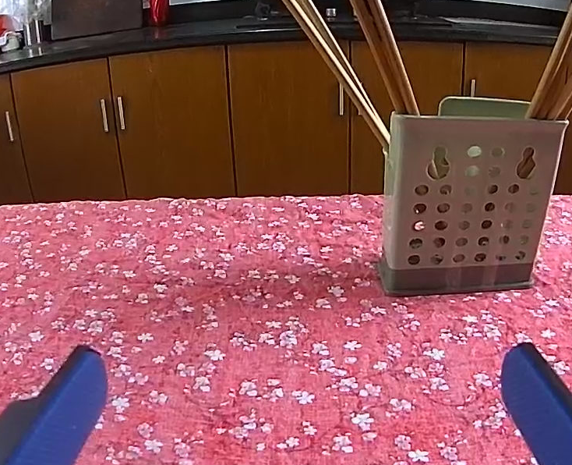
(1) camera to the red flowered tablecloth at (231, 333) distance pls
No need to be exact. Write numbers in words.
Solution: three hundred thirty-seven millimetres
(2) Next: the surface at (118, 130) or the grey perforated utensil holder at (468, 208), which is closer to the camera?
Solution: the grey perforated utensil holder at (468, 208)
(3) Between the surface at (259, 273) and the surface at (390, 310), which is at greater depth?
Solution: the surface at (259, 273)
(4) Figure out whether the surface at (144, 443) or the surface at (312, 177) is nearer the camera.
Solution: the surface at (144, 443)
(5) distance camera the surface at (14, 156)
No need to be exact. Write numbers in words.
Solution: one thousand five hundred fourteen millimetres
